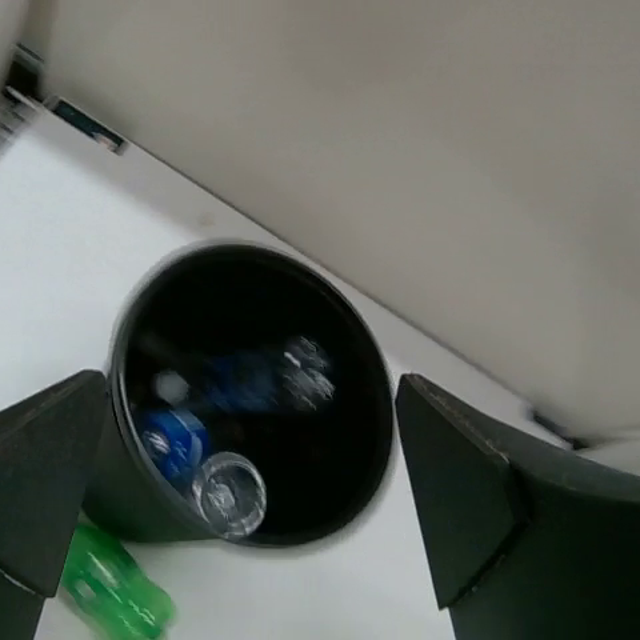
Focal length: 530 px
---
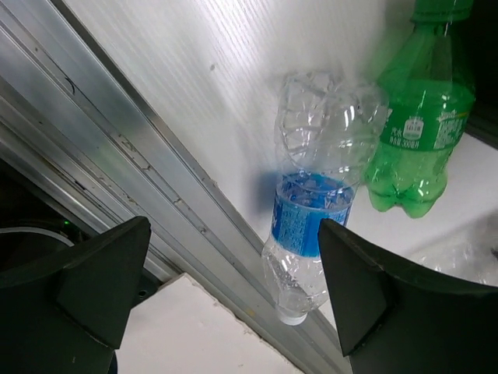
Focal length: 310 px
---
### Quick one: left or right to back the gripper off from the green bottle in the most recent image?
left

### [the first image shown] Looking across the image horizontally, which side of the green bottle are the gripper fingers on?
right

